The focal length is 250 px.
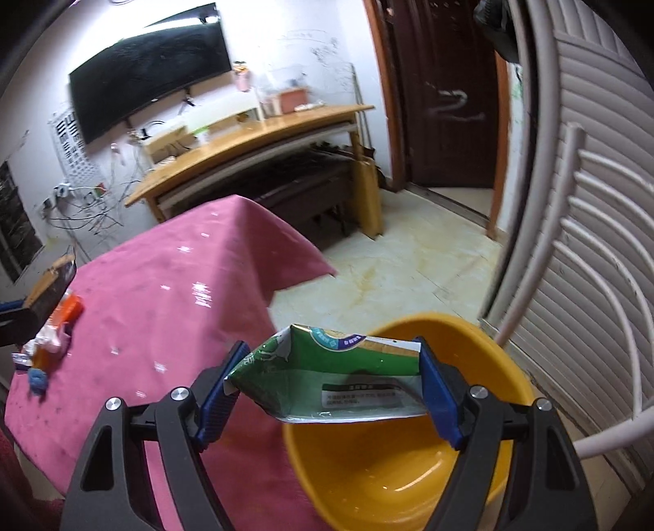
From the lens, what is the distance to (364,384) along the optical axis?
9.6 centimetres

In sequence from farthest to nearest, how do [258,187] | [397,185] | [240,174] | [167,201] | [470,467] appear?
[397,185], [240,174], [258,187], [167,201], [470,467]

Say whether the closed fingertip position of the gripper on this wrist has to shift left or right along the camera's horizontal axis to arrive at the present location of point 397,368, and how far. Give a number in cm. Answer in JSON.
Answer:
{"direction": "right", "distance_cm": 2.7}

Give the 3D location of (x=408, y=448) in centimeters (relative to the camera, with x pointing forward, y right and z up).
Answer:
(31.3, 12.6, -26.5)

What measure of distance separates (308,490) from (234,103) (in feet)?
5.440

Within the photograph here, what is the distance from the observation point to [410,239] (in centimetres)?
136.0

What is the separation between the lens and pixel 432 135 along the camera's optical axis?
1455 mm

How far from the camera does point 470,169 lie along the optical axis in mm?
1570

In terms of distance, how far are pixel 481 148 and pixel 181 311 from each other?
2.029 metres

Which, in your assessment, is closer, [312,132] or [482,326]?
[482,326]

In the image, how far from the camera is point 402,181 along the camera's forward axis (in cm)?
176.5

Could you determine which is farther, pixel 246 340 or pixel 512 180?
pixel 512 180

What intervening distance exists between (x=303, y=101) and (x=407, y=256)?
110.7cm

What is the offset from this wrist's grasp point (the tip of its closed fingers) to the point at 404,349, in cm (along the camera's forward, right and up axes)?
(-3.1, 3.0, 0.7)

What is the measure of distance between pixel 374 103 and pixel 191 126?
1.248m

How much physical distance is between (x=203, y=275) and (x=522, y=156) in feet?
2.189

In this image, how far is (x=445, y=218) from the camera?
1.451 meters

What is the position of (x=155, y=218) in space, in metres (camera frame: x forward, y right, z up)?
(0.812, -0.691, 0.243)

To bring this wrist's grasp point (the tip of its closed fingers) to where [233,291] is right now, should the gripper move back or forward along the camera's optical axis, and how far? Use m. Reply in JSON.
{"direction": "forward", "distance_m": 0.088}

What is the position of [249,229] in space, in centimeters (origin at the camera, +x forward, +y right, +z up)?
(32.4, -10.7, 6.6)

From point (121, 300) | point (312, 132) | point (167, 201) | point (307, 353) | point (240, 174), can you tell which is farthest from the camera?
point (240, 174)

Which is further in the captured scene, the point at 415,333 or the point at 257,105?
the point at 257,105

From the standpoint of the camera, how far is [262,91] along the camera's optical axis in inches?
46.46

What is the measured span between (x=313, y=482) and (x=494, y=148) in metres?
2.111

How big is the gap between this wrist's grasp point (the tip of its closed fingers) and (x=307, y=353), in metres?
0.030

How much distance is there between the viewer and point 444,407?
0.071m

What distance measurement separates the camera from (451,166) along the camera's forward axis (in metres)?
1.588
